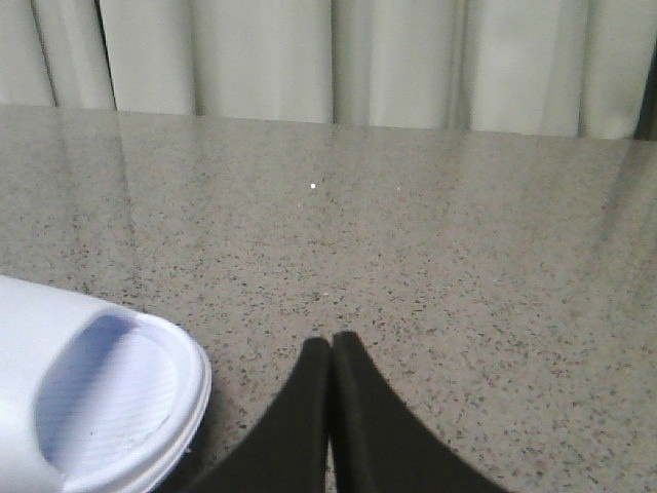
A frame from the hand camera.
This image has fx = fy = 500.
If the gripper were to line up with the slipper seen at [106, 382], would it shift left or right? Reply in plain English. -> Left, that's it.
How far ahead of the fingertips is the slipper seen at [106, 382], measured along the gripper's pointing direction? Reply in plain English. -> 61 millimetres.
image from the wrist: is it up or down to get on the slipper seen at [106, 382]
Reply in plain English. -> I'd say down.
